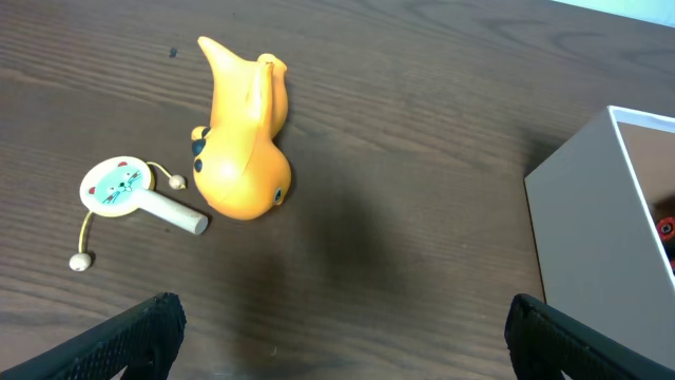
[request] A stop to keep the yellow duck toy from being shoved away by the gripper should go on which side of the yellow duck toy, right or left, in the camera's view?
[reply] Left.
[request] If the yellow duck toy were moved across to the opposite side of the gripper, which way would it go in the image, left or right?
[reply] Right.
